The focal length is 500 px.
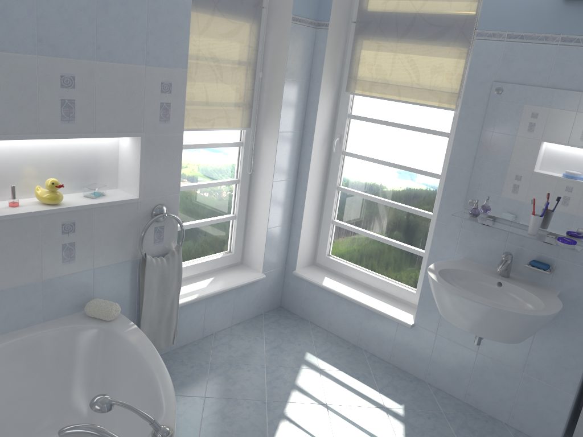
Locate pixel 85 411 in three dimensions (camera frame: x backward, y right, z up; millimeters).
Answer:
(-2364, -966, -902)

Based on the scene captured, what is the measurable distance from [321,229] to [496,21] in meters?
1.78

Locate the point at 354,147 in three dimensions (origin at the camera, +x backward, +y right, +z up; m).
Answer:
(-3.46, 0.43, 0.49)

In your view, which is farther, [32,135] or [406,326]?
[406,326]

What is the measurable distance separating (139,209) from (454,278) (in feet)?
5.57

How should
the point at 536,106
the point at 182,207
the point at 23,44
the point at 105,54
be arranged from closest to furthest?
the point at 23,44 < the point at 105,54 < the point at 536,106 < the point at 182,207

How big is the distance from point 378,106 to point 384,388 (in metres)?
1.77

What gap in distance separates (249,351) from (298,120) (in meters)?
1.55

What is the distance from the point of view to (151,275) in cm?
273

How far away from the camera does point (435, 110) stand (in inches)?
120

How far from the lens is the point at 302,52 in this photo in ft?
10.6

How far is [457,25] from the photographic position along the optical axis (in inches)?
112

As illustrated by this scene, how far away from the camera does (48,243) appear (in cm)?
231

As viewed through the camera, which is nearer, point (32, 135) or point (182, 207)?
point (32, 135)

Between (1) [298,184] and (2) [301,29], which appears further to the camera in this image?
(1) [298,184]

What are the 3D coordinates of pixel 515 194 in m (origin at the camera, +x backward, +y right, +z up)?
(-2.61, 1.16, 0.12)

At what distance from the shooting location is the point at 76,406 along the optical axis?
2.36m

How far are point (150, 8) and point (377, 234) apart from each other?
198 centimetres

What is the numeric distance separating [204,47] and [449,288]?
6.10 feet

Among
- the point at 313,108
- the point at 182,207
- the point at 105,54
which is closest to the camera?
the point at 105,54

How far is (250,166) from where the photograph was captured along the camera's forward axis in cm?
347

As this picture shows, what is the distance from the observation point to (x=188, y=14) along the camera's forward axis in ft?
8.28

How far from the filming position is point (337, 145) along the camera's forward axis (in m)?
3.53
